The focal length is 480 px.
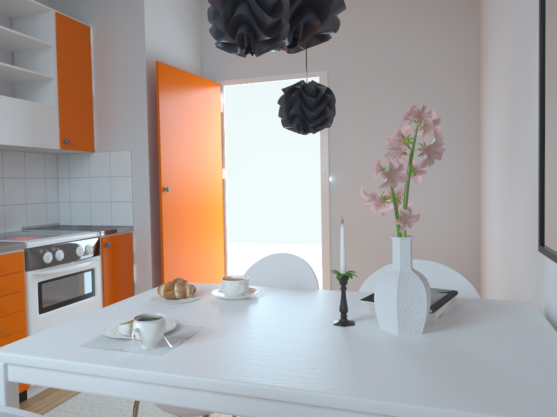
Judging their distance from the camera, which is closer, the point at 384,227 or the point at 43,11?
the point at 43,11

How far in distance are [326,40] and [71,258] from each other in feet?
7.24

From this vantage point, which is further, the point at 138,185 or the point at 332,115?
the point at 138,185

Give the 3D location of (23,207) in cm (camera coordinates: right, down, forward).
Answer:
(-170, 3, 341)

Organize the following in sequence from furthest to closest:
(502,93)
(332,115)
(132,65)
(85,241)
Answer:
(132,65)
(85,241)
(502,93)
(332,115)

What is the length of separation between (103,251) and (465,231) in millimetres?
2613

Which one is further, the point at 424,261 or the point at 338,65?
the point at 338,65

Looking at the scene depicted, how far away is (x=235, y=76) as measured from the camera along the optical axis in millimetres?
4178

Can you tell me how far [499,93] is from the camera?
95.6 inches

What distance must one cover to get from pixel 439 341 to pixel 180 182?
274 cm

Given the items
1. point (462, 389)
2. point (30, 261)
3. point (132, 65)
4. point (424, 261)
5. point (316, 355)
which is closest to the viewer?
point (462, 389)

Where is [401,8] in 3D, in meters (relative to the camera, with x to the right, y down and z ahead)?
(1.05, -1.49, 3.70)

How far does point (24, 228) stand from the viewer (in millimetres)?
3401

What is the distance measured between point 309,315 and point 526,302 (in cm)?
68

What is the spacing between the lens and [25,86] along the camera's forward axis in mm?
3307

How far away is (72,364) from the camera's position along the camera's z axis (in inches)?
41.4

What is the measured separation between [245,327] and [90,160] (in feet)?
8.92

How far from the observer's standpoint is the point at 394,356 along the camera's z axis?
1.04m

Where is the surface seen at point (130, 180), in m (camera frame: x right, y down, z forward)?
(-0.97, -0.16, 3.50)

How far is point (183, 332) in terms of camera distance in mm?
1247

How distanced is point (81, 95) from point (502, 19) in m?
2.71

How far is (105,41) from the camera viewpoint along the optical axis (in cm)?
352

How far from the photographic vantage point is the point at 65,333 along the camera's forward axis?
1254 millimetres
